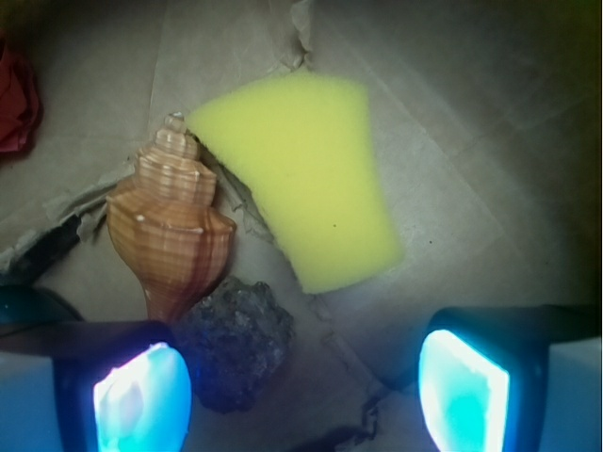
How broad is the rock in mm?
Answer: approximately 30 millimeters
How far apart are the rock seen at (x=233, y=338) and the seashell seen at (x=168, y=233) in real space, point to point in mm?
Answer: approximately 31 millimeters
